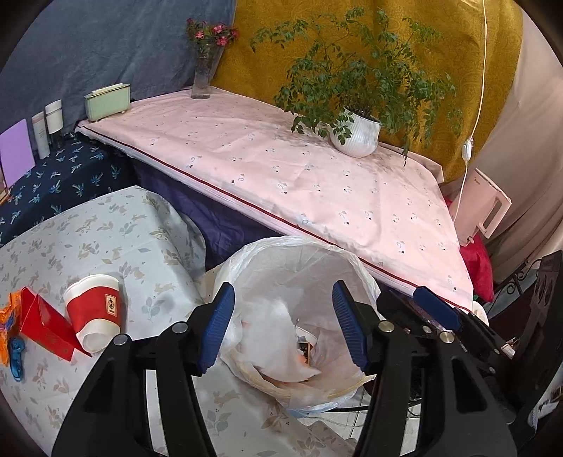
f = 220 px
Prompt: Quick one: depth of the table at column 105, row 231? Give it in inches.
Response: 10.7 in

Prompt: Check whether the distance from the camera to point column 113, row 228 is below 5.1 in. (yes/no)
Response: No

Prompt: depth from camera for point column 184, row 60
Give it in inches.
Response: 29.9 in

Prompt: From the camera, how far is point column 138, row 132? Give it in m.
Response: 0.450 m

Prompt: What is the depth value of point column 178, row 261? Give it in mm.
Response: 288 mm

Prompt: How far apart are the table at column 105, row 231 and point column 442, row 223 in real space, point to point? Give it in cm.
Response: 77.1 cm

